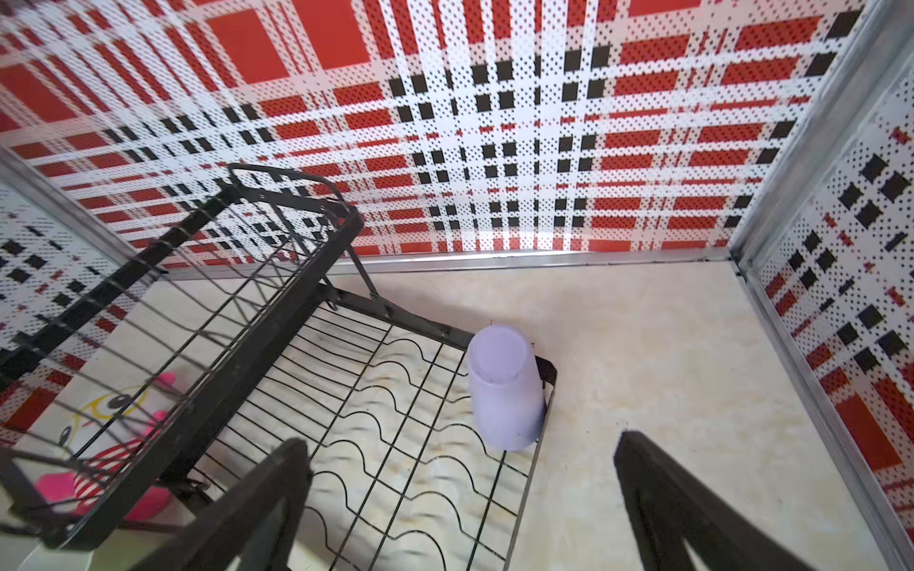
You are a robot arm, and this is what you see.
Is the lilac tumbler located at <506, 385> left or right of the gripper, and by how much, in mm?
right by 39
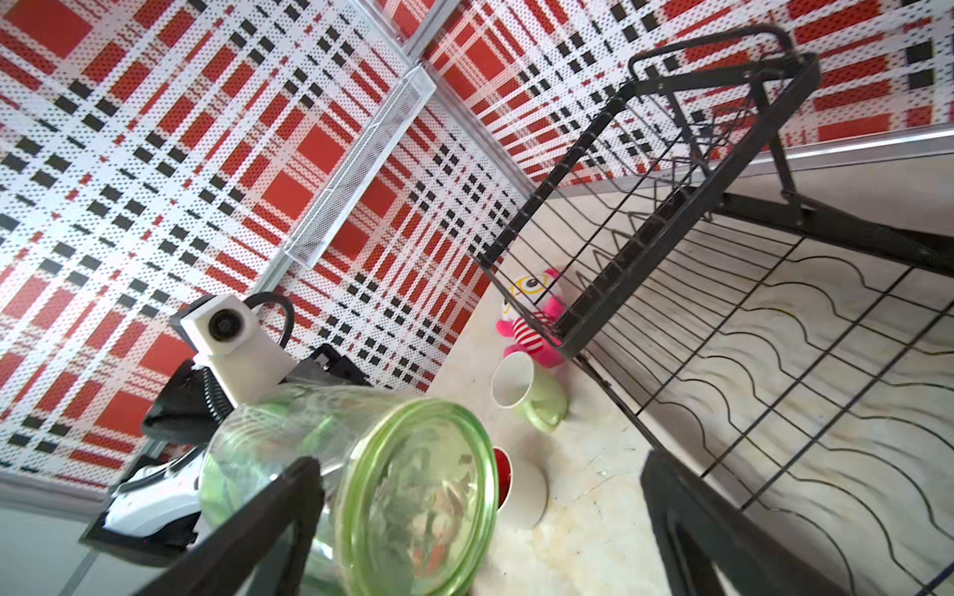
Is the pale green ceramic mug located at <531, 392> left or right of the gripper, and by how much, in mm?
right by 68
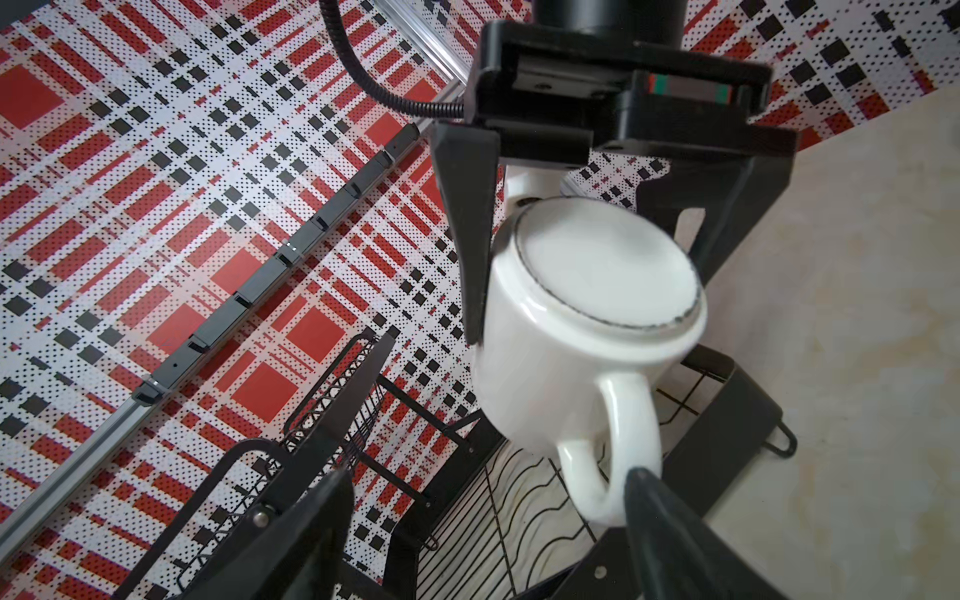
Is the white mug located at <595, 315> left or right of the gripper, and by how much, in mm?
right by 33
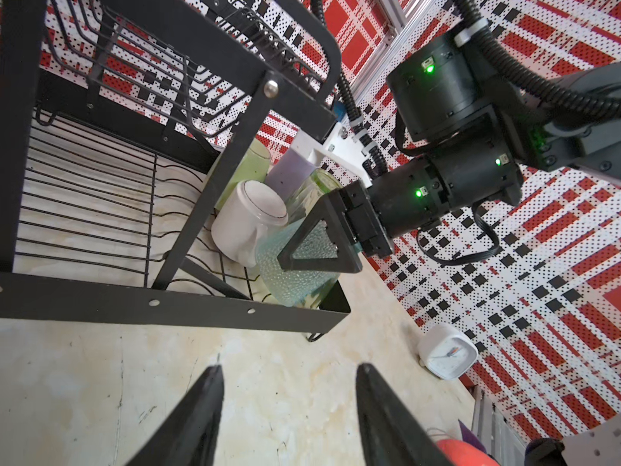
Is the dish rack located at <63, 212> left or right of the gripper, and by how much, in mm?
left by 233
